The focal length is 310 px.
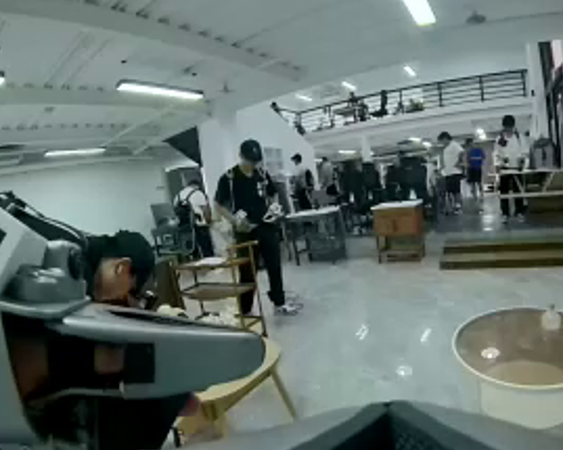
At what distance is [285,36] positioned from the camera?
136.38 inches

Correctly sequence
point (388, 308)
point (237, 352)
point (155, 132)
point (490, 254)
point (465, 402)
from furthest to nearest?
point (155, 132) → point (490, 254) → point (388, 308) → point (465, 402) → point (237, 352)

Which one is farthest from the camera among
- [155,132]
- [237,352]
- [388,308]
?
[155,132]

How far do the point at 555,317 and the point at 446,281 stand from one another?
6.693 ft

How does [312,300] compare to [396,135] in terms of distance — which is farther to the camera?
[396,135]

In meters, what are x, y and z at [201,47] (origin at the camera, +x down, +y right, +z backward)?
(-1.812, -0.904, -3.229)

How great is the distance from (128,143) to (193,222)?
2325 millimetres

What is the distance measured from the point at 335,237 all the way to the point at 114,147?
4.47 metres

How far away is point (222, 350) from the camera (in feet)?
0.56

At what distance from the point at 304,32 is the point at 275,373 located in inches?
136.83

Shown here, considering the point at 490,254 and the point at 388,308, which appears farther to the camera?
the point at 490,254

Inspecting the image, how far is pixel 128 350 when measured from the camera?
0.476 ft

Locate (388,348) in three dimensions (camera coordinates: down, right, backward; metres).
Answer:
(0.820, 0.664, -1.909)

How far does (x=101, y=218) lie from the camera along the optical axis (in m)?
5.82

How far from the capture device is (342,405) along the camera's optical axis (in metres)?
1.50

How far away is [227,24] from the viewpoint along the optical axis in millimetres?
3074

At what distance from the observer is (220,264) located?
238.6 cm

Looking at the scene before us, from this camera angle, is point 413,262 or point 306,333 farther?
point 413,262

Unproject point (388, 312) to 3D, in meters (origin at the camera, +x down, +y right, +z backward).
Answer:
(0.734, 0.850, -2.451)

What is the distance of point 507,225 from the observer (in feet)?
11.55

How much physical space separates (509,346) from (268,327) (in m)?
2.02

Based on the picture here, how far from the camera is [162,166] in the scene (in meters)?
6.81

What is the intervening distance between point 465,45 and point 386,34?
987mm
